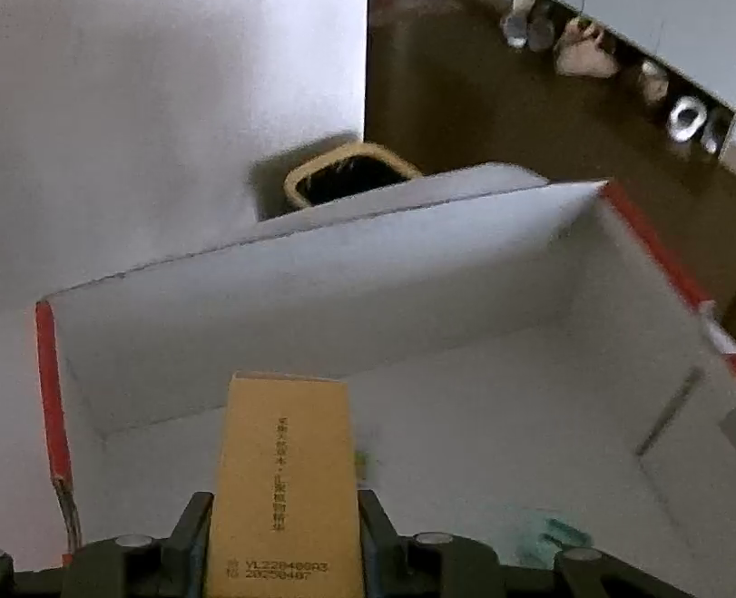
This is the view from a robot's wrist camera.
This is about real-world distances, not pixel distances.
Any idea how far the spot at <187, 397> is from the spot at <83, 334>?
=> about 0.07 meters
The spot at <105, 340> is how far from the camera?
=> about 0.27 meters
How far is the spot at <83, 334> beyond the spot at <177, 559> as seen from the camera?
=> about 0.17 meters
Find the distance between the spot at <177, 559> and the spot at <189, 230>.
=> about 1.19 meters
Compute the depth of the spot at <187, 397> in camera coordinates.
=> about 0.32 meters
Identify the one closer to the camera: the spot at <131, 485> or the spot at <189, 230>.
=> the spot at <131, 485>
